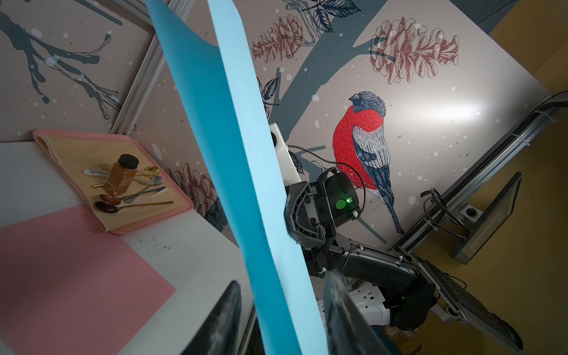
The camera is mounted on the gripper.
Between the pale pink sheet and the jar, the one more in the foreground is the pale pink sheet.
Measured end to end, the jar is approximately 114 millimetres.
